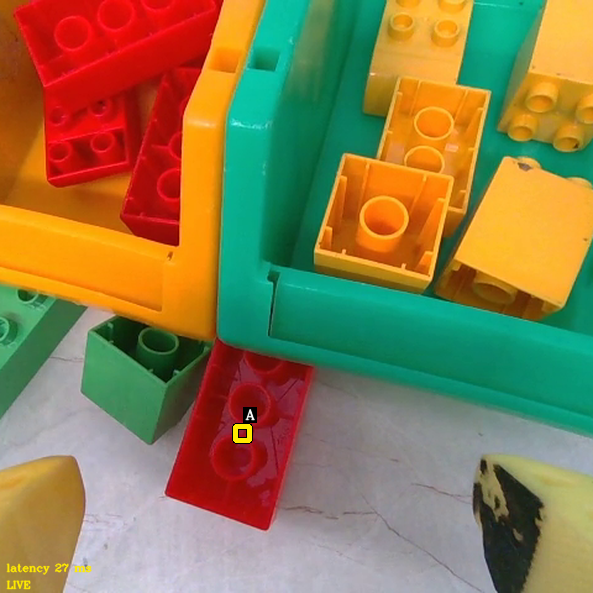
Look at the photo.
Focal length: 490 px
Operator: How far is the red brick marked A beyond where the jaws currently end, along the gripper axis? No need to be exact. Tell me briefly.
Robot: Still 4 centimeters.
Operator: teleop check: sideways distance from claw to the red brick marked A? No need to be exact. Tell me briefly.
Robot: Close to 1 centimeter to the left.
